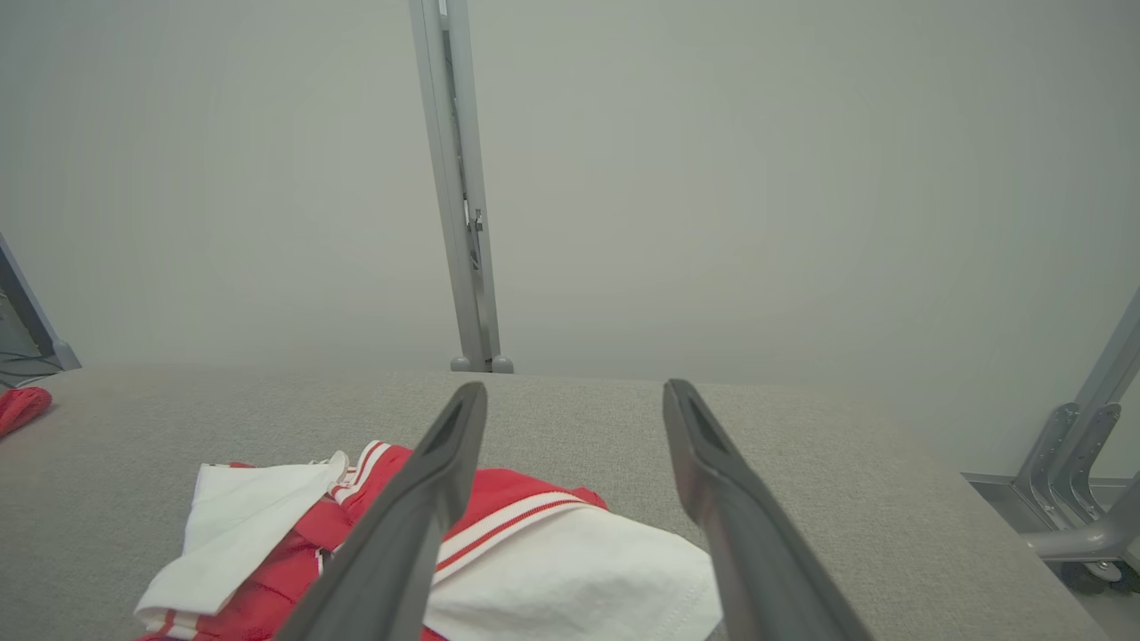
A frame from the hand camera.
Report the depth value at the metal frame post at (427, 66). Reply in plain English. In camera coordinates, the metal frame post at (427, 66) has a depth of 60.7 centimetres.
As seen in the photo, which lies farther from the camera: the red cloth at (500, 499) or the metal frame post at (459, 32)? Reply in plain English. Of the red cloth at (500, 499) and the metal frame post at (459, 32), the more distant from the viewpoint is the metal frame post.
